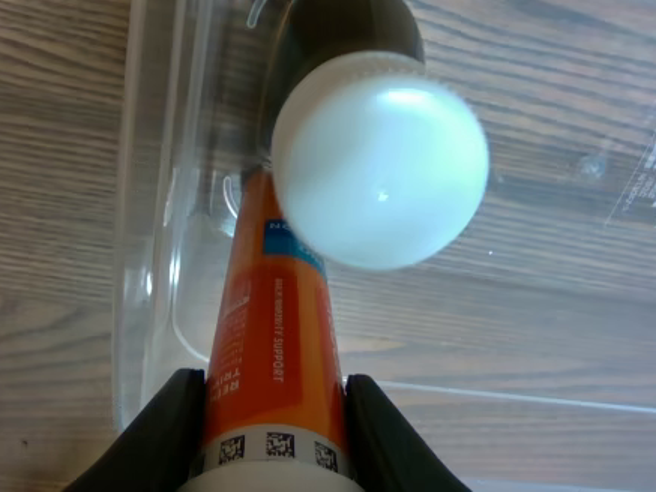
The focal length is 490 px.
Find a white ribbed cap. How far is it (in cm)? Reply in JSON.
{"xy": [380, 152], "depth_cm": 6.1}
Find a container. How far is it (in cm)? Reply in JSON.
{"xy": [550, 344], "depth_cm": 23.5}
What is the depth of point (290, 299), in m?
0.11
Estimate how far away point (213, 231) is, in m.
0.20
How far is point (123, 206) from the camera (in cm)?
19.1
